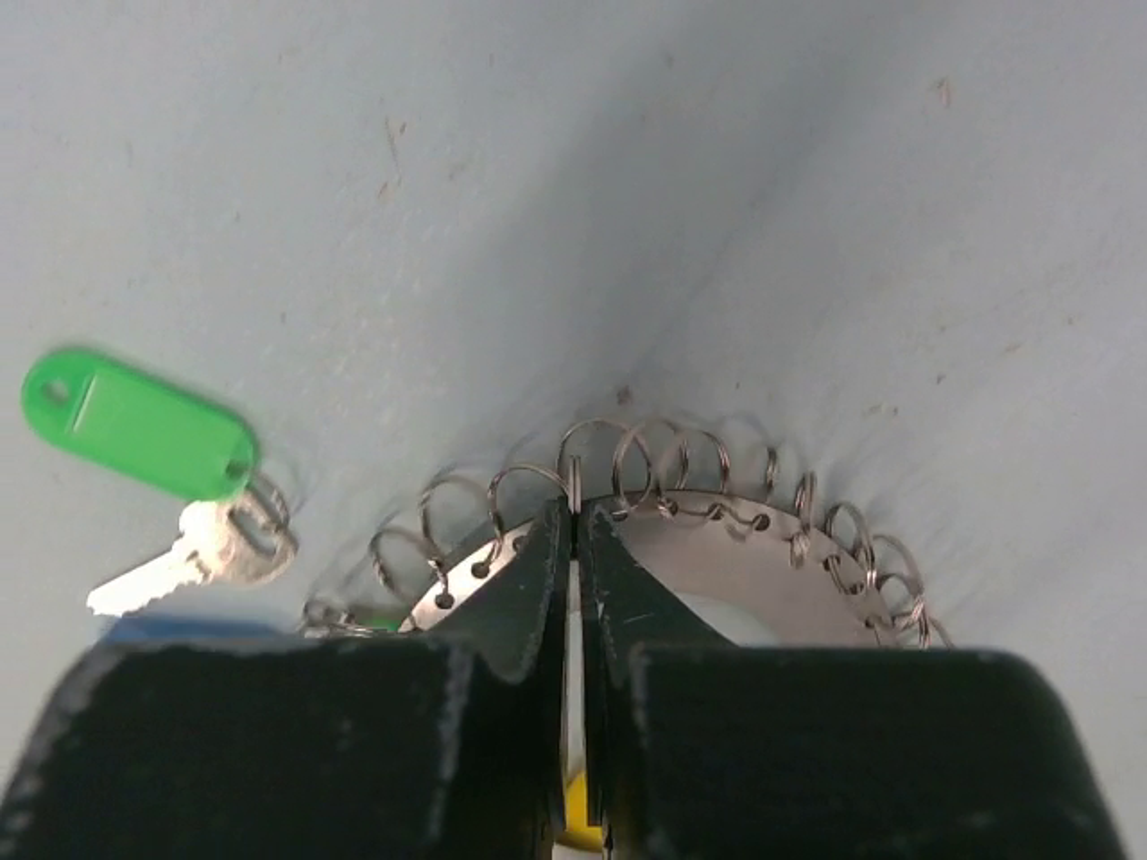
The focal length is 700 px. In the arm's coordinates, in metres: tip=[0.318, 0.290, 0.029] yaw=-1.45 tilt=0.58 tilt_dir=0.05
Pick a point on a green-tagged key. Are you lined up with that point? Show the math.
Green-tagged key: pixel (101, 411)
Where the gripper would land: (574, 492)
Gap right in the picture ≈ -0.101 m
Gap up in the picture ≈ 0.023 m
Picture right, in the arm's axes = (cos(yaw), sin(yaw)) = (cos(-1.45), sin(-1.45)) = (0.121, -0.993)
Picture up, in the arm's axes = (-sin(yaw), cos(yaw)) = (0.993, 0.121)
Move = gap right × picture right + gap up × picture up = -0.101 × (0.121, -0.993) + 0.023 × (0.993, 0.121) = (0.011, 0.103) m
Target = tip + move = (0.318, 0.290) + (0.011, 0.103) = (0.329, 0.393) m
Length of the move = √(0.011² + 0.103²) = 0.104 m
Lined up (within 0.02 m)? 0.104 ≥ 0.02, so no
